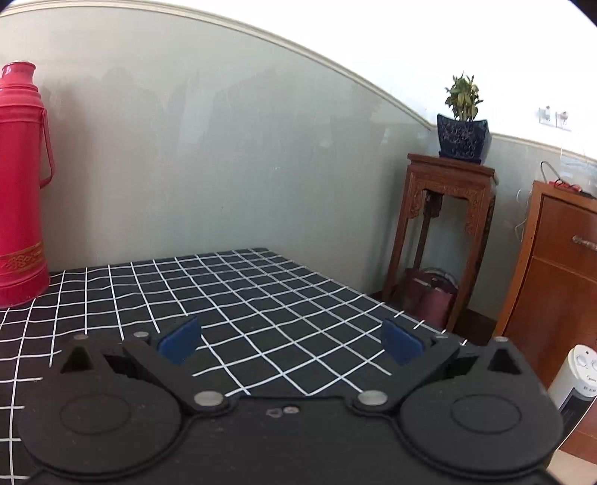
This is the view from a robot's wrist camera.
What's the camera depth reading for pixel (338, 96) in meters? 0.711 metres
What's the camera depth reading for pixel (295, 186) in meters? 0.708 metres
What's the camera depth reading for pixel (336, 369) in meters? 0.269 metres
